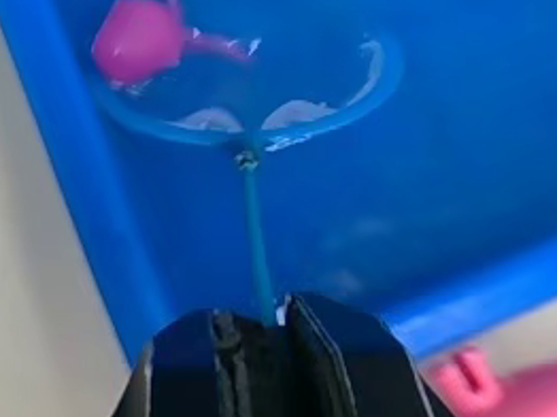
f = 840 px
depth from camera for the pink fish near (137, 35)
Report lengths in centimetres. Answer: approx. 19.2 centimetres
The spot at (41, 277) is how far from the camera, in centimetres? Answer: approx. 21.3 centimetres
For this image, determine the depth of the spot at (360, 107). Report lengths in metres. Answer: approx. 0.206 metres
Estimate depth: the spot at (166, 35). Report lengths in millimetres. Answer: approx. 193 millimetres
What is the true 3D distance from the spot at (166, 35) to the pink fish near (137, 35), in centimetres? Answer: approx. 0.7 centimetres
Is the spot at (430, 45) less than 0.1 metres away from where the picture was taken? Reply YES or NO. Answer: NO
